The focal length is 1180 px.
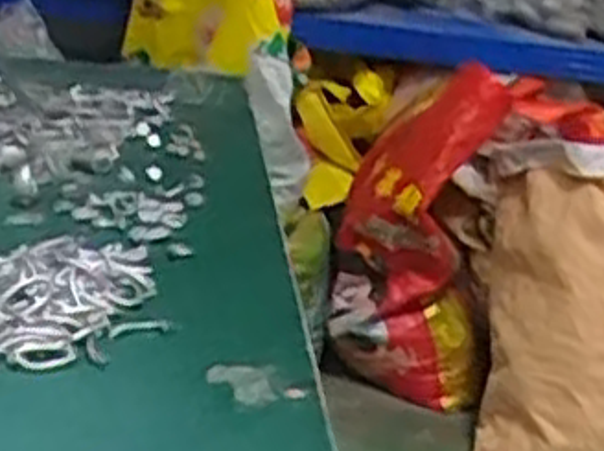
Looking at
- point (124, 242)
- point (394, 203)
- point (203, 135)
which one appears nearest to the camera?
point (124, 242)

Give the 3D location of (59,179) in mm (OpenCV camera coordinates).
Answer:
(-148, -28, 716)

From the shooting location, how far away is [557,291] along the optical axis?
1.764m

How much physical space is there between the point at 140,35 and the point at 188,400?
1.287 m

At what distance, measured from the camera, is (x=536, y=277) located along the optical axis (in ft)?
5.996

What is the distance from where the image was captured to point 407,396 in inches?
78.22

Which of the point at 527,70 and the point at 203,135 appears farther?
the point at 527,70

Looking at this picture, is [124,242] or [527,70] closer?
[124,242]

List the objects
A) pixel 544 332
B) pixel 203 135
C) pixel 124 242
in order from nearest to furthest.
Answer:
pixel 124 242
pixel 203 135
pixel 544 332

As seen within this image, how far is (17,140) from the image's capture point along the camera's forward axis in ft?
2.516

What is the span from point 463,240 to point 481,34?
382mm

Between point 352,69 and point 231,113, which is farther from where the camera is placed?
point 352,69

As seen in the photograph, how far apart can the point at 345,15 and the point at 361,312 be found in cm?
49.7

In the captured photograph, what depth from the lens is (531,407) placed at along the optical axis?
1.754 m

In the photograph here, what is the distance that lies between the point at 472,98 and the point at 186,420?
1.387m

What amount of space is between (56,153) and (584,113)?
5.093 ft

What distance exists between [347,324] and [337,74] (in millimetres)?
427

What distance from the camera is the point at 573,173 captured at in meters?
1.727

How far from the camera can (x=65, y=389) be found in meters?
0.524

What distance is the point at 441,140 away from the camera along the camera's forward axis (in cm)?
183.9

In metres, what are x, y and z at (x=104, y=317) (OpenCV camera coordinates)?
(-0.096, 0.045, 0.572)

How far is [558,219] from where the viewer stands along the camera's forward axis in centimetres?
175.2

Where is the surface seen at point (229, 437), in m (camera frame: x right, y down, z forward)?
(-0.031, 0.090, 0.504)
